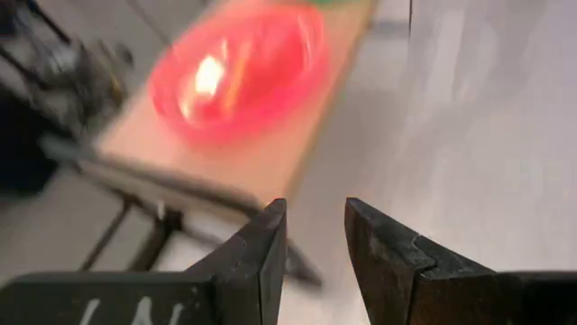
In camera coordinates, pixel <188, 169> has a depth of 22.8 cm.
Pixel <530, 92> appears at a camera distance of 34.4 cm.
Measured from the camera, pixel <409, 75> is 41.9 cm away.
